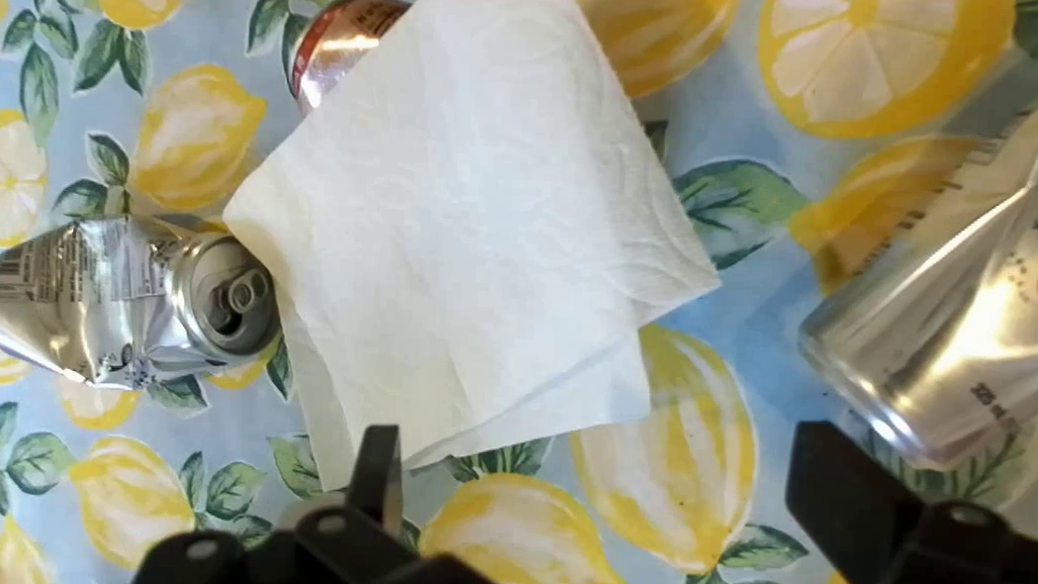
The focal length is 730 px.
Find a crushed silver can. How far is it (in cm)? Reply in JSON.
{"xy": [131, 297], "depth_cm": 33.8}
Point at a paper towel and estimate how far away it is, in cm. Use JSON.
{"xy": [465, 228], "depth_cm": 24.6}
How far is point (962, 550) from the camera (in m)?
0.10
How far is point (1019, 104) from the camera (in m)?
0.22
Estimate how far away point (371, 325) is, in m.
0.29
